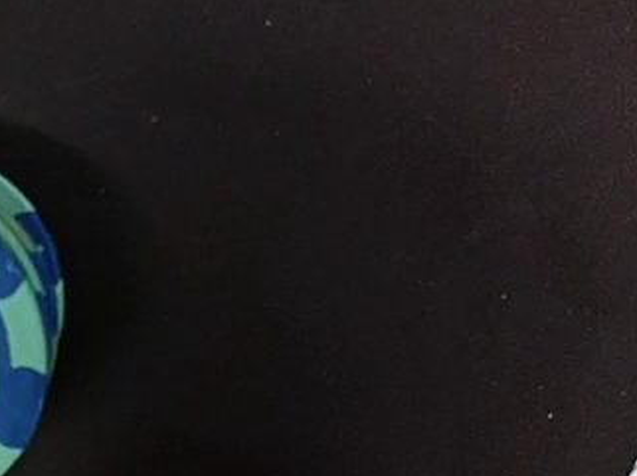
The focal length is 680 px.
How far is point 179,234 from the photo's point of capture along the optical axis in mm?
85

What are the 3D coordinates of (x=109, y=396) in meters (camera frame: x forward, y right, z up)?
(0.083, -0.027, -0.021)

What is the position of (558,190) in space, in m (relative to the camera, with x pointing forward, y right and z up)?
(0.100, 0.037, 0.008)

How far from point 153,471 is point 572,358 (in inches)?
2.65

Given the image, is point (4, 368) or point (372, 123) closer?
point (4, 368)

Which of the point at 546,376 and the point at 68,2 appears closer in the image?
the point at 68,2

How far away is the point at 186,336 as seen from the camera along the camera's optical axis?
86 millimetres

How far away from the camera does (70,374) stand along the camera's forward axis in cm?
8.2

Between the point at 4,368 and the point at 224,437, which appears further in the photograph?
the point at 224,437

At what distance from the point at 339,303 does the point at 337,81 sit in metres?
0.030

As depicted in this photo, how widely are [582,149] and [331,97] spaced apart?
42mm

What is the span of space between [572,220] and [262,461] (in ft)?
0.195

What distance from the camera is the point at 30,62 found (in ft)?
0.255

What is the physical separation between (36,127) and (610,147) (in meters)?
0.086

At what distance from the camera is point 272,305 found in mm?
89

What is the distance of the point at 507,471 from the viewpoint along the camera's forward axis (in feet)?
0.333

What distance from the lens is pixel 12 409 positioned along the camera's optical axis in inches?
2.67

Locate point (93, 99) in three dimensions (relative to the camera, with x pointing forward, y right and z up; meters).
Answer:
(0.081, -0.028, 0.018)

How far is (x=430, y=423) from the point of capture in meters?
0.097

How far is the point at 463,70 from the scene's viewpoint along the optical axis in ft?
0.309

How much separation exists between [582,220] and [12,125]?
8.4 centimetres
